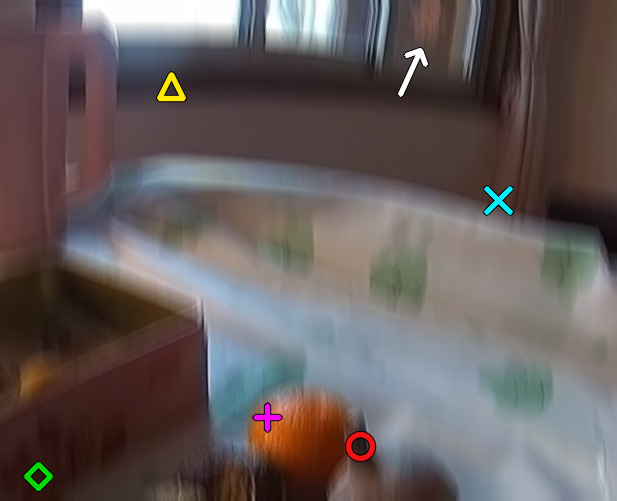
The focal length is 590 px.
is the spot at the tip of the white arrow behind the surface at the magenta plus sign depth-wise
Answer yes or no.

Yes

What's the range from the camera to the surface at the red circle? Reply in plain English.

Its depth is about 17.8cm.

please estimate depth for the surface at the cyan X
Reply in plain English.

Somewhere near 234.1cm.

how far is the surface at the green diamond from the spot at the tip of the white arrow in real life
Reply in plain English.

Best guess: 215.9cm.

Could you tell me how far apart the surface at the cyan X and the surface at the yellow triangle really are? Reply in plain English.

About 147.2cm apart.

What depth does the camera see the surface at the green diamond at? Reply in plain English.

It's about 19.8cm away.

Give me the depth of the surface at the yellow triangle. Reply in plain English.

It's roughly 137.2cm from the lens.

